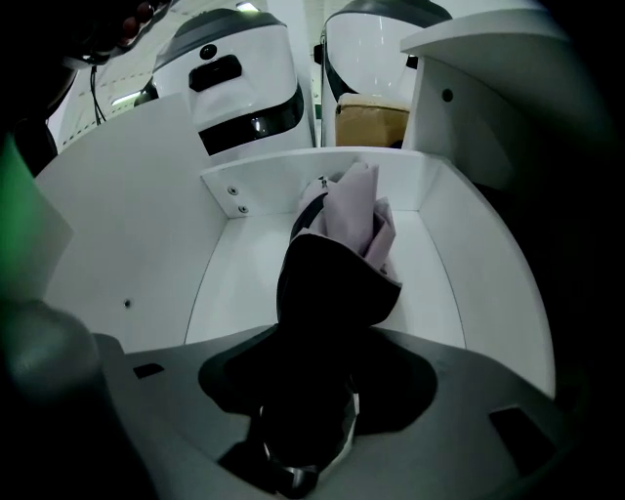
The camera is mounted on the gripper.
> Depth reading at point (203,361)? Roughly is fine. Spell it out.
five centimetres
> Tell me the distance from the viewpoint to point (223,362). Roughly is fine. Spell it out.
five centimetres
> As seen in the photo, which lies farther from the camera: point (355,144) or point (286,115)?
point (286,115)
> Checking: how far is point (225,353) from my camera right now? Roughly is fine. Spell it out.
six centimetres
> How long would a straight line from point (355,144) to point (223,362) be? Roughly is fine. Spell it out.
thirty-six centimetres
